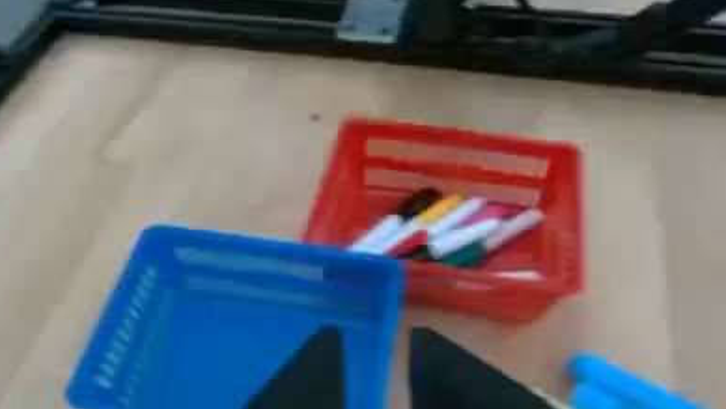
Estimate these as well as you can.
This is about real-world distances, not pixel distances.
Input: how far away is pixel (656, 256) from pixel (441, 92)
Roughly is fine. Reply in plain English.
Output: They're about 0.22 m apart.
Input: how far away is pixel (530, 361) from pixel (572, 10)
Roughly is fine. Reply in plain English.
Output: They're about 0.36 m apart.
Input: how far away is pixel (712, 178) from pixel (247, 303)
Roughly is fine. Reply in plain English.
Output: They're about 0.35 m apart.
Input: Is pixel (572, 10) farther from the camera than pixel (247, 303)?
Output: yep
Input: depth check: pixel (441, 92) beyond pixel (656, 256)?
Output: yep
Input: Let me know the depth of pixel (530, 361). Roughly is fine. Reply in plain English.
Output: The camera is 0.37 m from pixel (530, 361).
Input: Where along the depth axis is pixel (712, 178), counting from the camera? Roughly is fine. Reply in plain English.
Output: Somewhere near 0.47 m.
